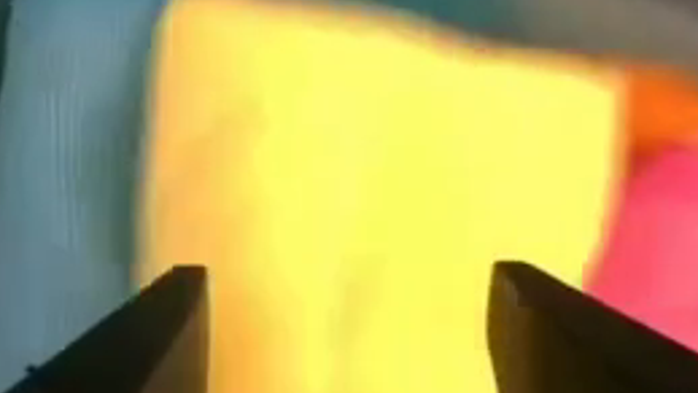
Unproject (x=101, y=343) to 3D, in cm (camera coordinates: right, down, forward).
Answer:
(-2.3, 1.3, 7.9)

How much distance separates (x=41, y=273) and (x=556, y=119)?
9.2cm

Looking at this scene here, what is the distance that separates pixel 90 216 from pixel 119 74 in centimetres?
2.4

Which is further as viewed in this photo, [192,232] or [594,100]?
[594,100]

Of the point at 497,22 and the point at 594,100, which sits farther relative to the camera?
the point at 497,22

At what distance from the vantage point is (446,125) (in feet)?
0.48

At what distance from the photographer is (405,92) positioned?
141 mm

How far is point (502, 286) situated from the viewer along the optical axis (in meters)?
0.10

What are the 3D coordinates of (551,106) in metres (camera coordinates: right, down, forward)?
(0.035, -0.016, 0.157)

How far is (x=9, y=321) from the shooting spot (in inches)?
5.46

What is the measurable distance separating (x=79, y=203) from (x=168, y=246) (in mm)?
20

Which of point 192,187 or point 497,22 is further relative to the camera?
point 497,22

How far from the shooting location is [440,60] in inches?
5.67

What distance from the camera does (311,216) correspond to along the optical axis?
0.13 meters

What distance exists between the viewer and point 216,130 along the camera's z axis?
0.423 ft

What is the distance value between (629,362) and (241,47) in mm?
73

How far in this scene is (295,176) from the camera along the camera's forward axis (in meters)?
0.13
